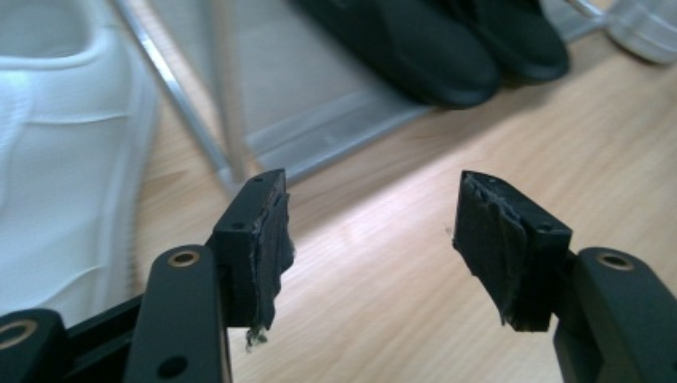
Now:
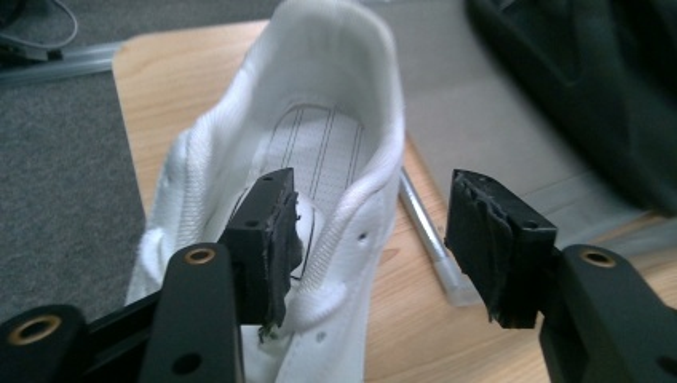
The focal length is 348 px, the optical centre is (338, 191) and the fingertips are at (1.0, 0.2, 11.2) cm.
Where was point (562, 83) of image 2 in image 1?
[337, 6]
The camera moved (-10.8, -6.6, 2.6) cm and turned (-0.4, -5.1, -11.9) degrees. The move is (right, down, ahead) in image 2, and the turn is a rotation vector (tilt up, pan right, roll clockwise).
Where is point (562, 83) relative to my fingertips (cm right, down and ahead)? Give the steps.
Match in image 1: (337, 6)
Lens distortion: small
Without the rotation = (337, 6) rotated by (0.4, 5.1, 11.9) degrees = (407, 8)
Shift in x = 407 − 562 = -155 px
Pixels from centre = 407 − 338 = 69 px
Depth = (focal length × move right − pixels from centre × move ahead) / shift = (348 × (-10.8) − 69 × 2.6) / (-155) = (-3758.4 − 179.4) / (-155) = -3937.8 / (-155) = 25.4 cm
Right of the camera ≈ 16.6 cm
Down from the camera ≈ -8.0 cm
Offset = (right, down, depth) − fingertips = (16.6, -8.0, 25.4) − (1.0, 0.2, 11.2) = (15.6, -8.2, 14.2) cm
Between the fingers? no
